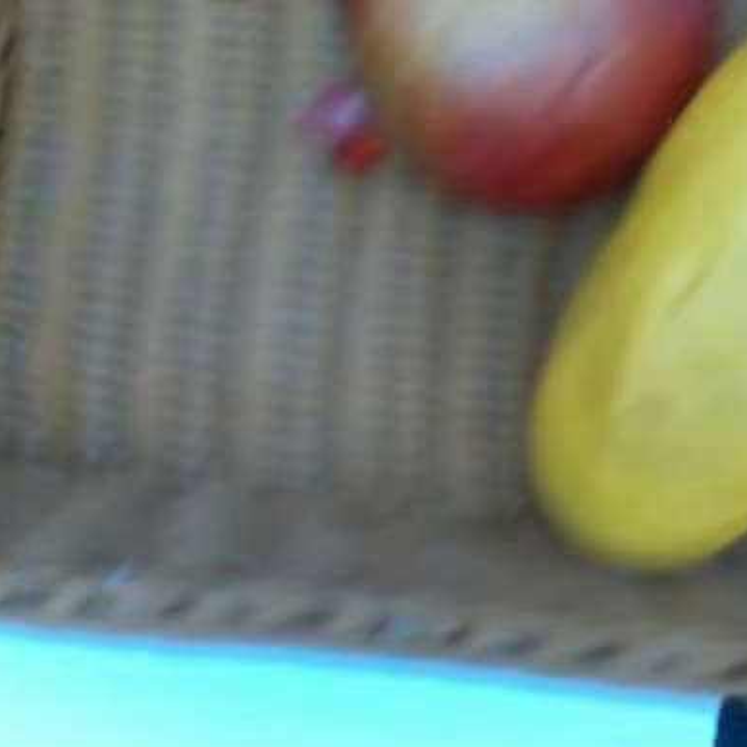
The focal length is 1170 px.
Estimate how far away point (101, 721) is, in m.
0.293
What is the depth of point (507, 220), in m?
0.291
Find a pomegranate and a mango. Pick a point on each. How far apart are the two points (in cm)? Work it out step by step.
Pomegranate: at (534, 99), depth ≈ 24.3 cm
Mango: at (717, 330), depth ≈ 22.2 cm
Offset across the image ≈ 5.8 cm
Depth offset = 24.3 − 22.2 = 2.1 cm
Straight-line distance = √(offset across the image² + depth offset²) = √(5.8² + 2.1²) = 6.2 cm
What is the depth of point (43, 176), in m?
0.288
